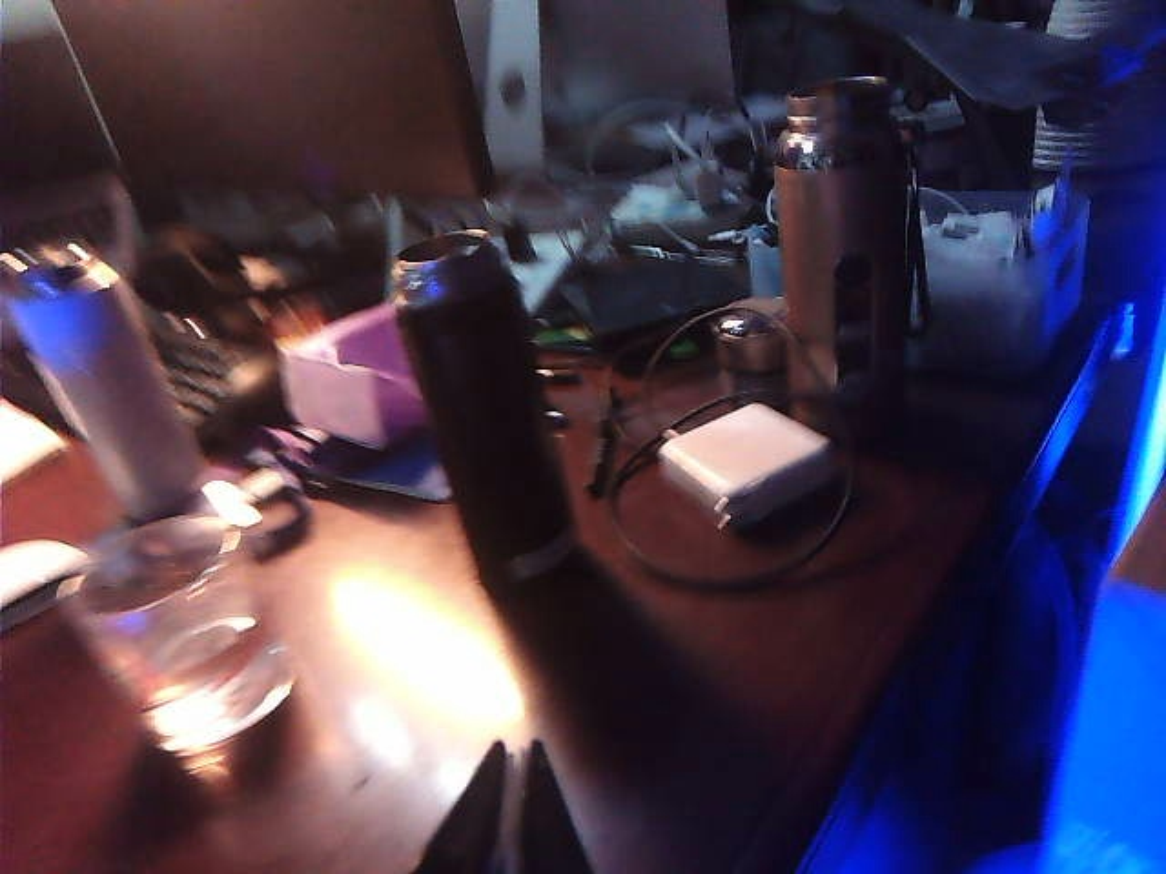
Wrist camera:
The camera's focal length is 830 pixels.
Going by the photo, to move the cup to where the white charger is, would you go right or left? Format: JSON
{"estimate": "right"}
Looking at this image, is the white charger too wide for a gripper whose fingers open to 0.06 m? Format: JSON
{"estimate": true}
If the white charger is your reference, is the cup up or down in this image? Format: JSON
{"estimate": "down"}
